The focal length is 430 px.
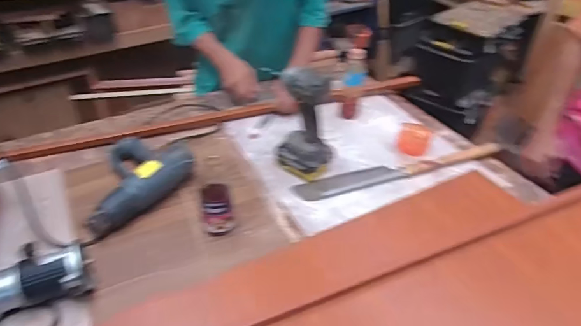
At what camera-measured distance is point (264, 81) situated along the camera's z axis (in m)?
1.20

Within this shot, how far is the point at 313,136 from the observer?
91.8 centimetres

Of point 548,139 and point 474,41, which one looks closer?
point 548,139

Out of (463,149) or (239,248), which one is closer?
(239,248)

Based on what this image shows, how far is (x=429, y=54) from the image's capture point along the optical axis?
8.112ft

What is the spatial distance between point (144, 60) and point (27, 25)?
509 millimetres

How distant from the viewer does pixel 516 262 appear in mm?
755

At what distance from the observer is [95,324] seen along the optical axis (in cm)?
68.1

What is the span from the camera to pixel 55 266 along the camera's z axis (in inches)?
27.19

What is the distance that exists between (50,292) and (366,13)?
222.5 cm

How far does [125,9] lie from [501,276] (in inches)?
72.87

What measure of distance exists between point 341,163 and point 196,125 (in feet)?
1.28

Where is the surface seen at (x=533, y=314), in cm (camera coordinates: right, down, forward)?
(38.3, 24.0, 67.1)

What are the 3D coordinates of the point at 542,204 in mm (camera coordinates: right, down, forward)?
(510, 83, 862)

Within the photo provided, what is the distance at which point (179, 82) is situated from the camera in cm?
212.3

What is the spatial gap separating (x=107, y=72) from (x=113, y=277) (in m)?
1.55

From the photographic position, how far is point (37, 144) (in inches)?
39.89

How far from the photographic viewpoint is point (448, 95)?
259.4 cm

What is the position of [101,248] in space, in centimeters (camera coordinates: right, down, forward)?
(-34.1, 15.4, 76.8)

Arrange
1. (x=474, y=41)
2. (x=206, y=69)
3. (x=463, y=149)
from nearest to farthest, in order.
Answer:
(x=463, y=149), (x=206, y=69), (x=474, y=41)

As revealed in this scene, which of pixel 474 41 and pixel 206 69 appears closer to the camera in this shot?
pixel 206 69

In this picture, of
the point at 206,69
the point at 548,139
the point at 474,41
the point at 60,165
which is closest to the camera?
the point at 60,165

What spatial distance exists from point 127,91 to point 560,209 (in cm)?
184.2
